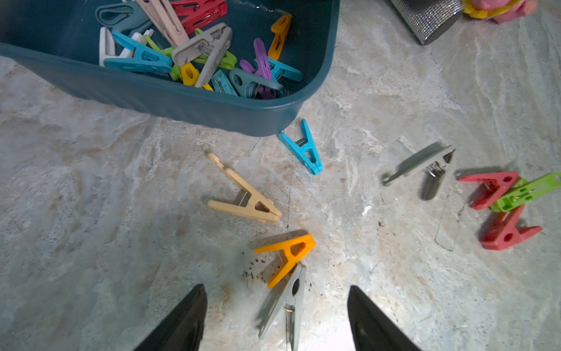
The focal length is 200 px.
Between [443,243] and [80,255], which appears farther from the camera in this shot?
[443,243]

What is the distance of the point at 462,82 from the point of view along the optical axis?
221 millimetres

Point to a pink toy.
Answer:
(497,9)

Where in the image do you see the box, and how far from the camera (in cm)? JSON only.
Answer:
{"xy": [169, 100], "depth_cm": 13.3}

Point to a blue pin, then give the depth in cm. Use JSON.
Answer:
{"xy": [304, 148], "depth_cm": 17.5}

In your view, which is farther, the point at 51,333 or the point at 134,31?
the point at 134,31

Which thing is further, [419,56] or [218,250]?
[419,56]

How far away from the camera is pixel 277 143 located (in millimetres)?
184

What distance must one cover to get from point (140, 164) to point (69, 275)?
89 millimetres

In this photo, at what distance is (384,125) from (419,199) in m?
0.074

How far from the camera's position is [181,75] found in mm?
175

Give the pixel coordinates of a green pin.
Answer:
(528,192)

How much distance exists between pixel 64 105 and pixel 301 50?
223 mm

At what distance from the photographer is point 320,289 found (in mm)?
159

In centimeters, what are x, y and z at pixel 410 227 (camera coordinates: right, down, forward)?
(12.1, 4.1, 17.8)

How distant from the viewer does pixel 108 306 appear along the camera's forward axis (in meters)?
0.142

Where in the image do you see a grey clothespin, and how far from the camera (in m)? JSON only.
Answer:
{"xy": [288, 303], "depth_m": 0.152}

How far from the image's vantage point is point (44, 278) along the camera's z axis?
142 millimetres

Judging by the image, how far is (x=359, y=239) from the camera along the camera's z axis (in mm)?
171

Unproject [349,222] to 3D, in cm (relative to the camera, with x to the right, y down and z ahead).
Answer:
(6.4, 3.6, 17.4)

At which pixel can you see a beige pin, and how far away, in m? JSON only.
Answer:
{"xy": [255, 200], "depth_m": 0.156}

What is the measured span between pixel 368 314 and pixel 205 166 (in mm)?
149

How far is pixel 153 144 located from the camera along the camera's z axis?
0.172 m
